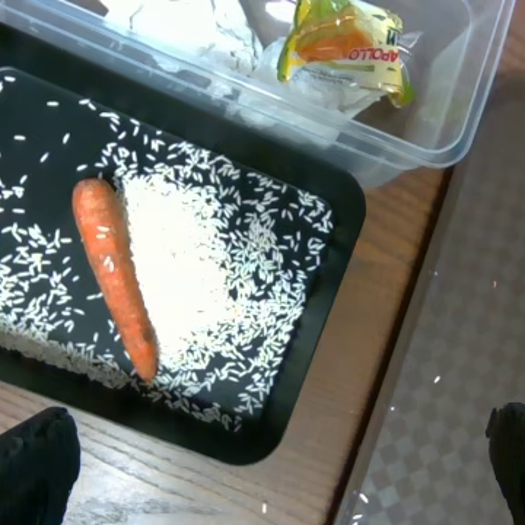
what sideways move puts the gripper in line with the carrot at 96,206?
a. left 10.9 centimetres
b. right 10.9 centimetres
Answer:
a
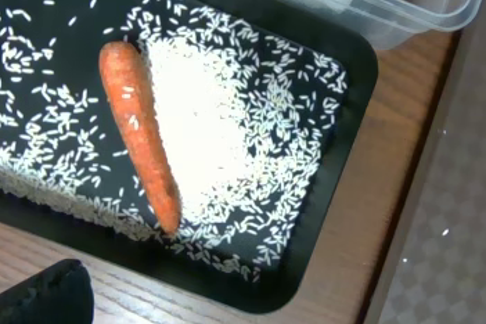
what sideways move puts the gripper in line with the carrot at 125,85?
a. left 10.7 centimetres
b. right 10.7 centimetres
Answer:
a
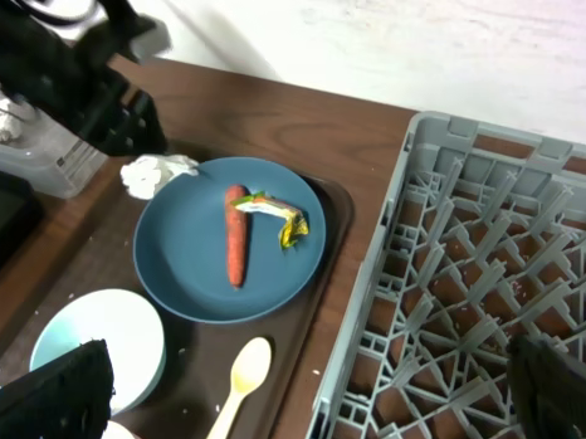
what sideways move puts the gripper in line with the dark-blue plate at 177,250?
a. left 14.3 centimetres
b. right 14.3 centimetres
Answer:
a
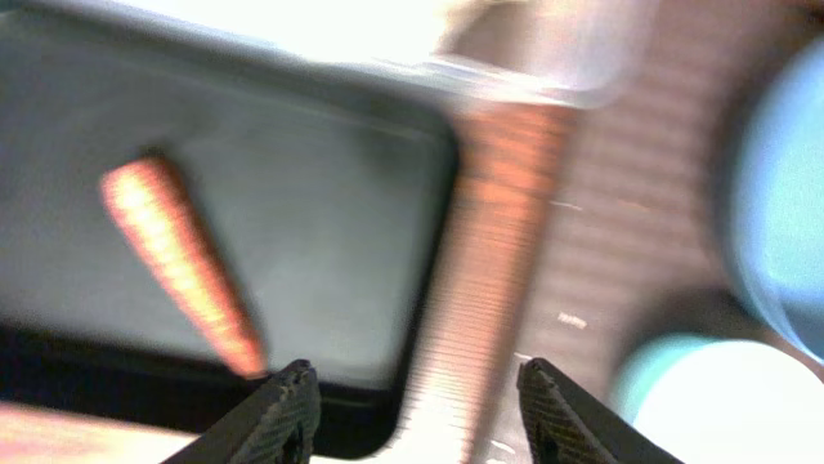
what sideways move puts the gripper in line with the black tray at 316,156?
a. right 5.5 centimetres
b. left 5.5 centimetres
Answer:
b
